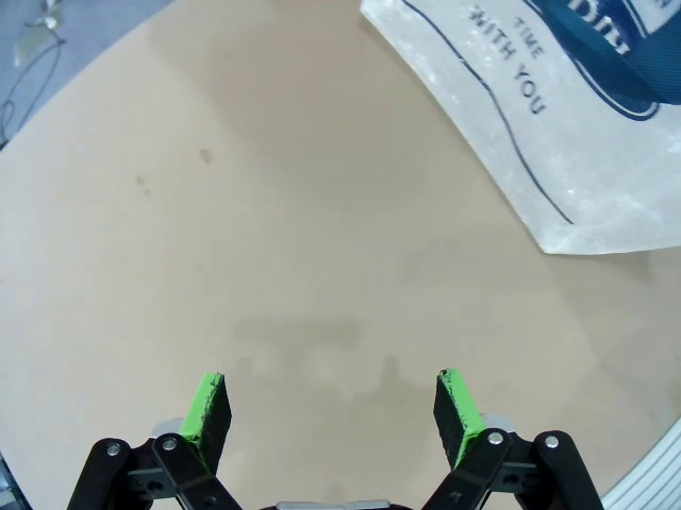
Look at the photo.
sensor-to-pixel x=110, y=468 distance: 7.6 cm
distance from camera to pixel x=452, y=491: 7.3 cm
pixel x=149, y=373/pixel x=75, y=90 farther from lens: pixel x=75, y=90
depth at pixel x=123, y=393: 25.0 cm
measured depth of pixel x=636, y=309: 22.9 cm
